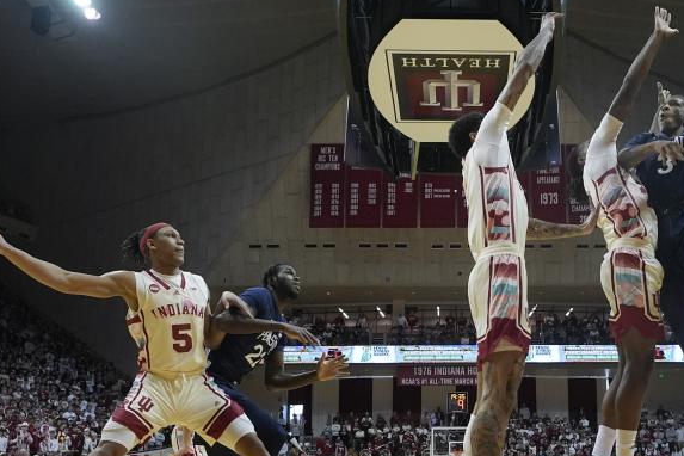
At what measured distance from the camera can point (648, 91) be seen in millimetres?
28691

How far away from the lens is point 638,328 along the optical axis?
15.9 feet

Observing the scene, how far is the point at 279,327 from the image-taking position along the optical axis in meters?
5.30

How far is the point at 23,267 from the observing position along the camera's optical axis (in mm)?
4835

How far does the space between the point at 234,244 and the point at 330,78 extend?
245 inches

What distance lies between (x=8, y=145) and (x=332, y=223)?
37.4ft

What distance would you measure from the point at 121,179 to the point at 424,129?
19.5 m

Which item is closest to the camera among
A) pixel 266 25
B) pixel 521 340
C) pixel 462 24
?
pixel 521 340

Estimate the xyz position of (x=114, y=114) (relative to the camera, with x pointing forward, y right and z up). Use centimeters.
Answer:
(3182, -736, 370)

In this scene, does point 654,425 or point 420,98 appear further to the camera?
point 654,425

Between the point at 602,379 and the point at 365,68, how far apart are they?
23128 mm

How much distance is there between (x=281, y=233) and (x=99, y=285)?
87.6 ft

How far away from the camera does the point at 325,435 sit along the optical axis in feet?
103

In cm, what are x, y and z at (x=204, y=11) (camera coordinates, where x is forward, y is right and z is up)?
(2596, -365, 580)

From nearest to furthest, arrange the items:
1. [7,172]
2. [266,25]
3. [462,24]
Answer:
[462,24]
[266,25]
[7,172]

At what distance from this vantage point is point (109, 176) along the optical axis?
106 ft

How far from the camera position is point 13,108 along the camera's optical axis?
31.3 m

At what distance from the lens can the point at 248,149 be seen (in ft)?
102

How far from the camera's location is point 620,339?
16.1 ft

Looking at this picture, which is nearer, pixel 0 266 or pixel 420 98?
pixel 420 98

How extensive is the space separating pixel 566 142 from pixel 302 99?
8622 mm

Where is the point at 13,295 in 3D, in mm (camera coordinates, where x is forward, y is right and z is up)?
(33185, -10925, -2251)

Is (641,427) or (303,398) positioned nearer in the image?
(641,427)
